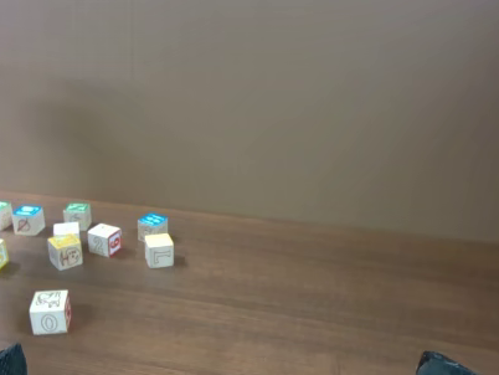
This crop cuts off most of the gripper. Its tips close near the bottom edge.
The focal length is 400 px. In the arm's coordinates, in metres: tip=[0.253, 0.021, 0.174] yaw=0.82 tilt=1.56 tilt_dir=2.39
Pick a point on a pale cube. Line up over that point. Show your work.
Pale cube: pixel (159, 247)
Going straight down, the gripper lands: below the picture
Offset right in the picture ≈ -0.064 m
Offset up in the picture ≈ 0.351 m
Picture right, in the arm's axes = (cos(yaw), sin(yaw)) = (cos(0.82), sin(0.82)) = (0.682, 0.731)
Picture up, in the arm's axes = (-sin(yaw), cos(yaw)) = (-0.731, 0.682)
Move = offset right × picture right + offset up × picture up = -0.064 × (0.682, 0.731) + 0.351 × (-0.731, 0.682) = (-0.300, 0.193) m
New position = tip + move = (0.253, 0.021) + (-0.300, 0.193) = (-0.047, 0.214) m
Distance to move = √((-0.300)² + 0.193²) = 0.357 m
Lined up before the move (within 0.02 m)? 0.357 ≥ 0.02, so no
